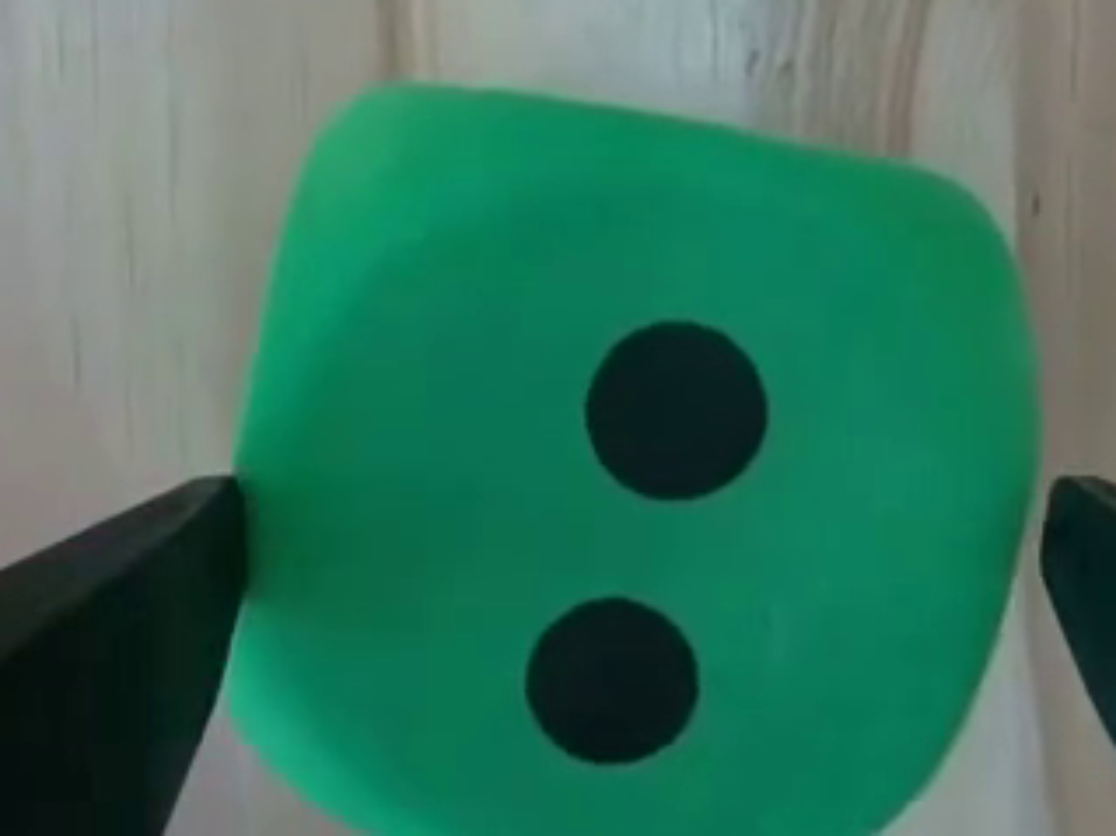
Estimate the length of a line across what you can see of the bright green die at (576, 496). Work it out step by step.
Real size ≈ 7.5 cm
Edge pixels: (244, 430), (1009, 583)
Size in pixels = √((1009 - 244)² + (583 - 430)²) = 780 px
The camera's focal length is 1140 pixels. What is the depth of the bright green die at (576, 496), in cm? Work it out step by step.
Distance = focal length × real size / size in pixels = 1140 × 7.5 / 780 = 11.0 cm
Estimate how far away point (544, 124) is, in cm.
10.6
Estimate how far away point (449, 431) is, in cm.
10.4
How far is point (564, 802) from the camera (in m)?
0.109
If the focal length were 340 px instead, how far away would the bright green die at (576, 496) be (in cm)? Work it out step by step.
Distance = focal length × real size / size in pixels = 340 × 7.5 / 780 = 3.3 cm
